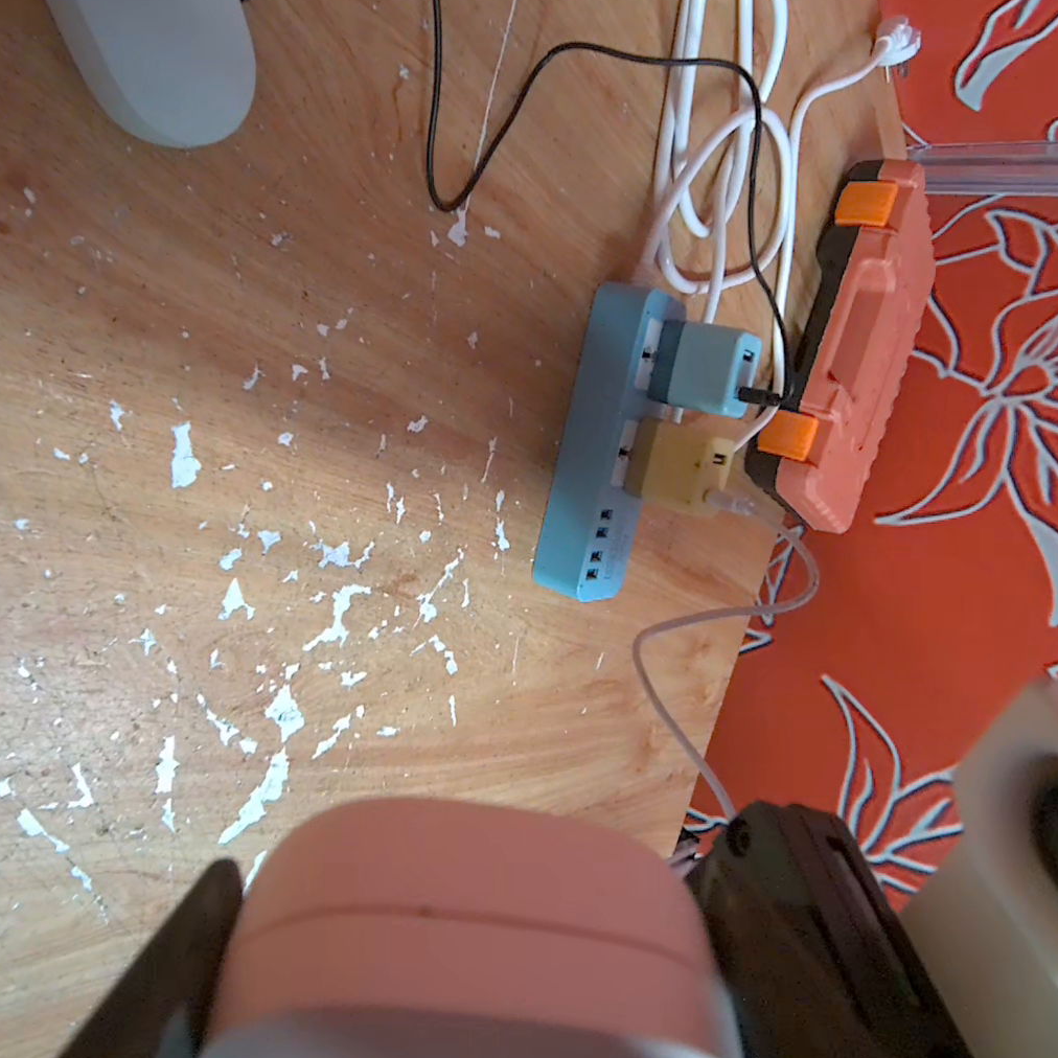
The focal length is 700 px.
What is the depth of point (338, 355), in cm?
26.0
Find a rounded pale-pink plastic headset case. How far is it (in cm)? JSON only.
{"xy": [464, 966], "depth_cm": 6.5}
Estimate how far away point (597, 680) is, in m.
0.488
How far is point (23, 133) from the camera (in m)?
0.174
